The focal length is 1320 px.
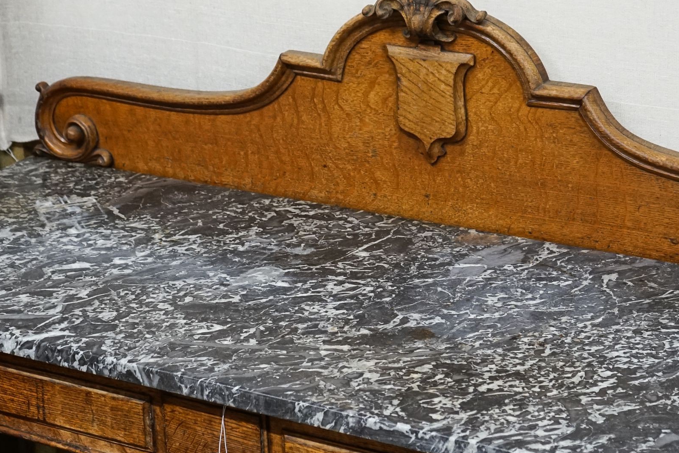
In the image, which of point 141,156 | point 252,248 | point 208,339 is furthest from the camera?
point 141,156

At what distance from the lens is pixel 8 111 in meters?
2.43

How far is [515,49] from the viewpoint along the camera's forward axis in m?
1.87

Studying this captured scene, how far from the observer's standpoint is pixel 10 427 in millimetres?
1751

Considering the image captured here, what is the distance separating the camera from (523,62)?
1.87 m

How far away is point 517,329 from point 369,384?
237 millimetres

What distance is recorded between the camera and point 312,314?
167 cm

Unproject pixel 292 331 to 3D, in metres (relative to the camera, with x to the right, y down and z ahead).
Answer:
(-0.06, 0.13, 1.63)

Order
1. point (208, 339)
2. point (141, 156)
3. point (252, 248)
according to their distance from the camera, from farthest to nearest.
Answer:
1. point (141, 156)
2. point (252, 248)
3. point (208, 339)

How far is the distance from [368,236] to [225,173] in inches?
13.7

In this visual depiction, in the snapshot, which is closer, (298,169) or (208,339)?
(208,339)

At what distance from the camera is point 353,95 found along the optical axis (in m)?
2.02

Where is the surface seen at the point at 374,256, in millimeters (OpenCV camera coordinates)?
(50, 43, 1873)

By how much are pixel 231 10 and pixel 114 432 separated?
0.79 meters

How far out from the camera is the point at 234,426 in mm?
1550

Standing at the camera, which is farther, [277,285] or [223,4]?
[223,4]

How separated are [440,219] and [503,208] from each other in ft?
0.35

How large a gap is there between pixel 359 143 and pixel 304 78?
0.13 m

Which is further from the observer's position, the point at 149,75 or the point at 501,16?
the point at 149,75

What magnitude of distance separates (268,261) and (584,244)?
1.50 ft

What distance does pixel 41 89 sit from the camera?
2.32m

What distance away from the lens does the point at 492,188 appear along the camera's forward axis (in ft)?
6.40

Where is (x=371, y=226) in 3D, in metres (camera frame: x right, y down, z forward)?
(0.05, 0.00, 2.00)
